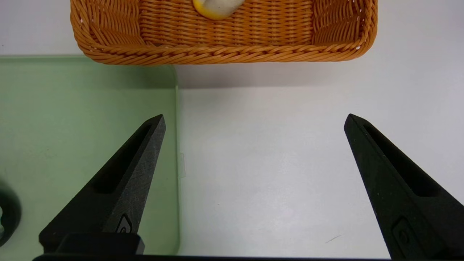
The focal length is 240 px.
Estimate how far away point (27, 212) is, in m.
0.294
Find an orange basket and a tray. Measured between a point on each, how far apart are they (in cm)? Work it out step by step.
Orange basket: pixel (217, 54), depth ~ 22.1 cm
Tray: pixel (73, 127), depth ~ 30.0 cm
Difference across the image ~ 20.2 cm
Depth difference = 30.0 - 22.1 = 7.9 cm
Distance = sqrt(difference across the image**2 + depth difference**2) = sqrt(20.2**2 + 7.9**2) = 21.7 cm
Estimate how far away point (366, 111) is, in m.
0.322
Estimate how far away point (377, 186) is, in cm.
8.9
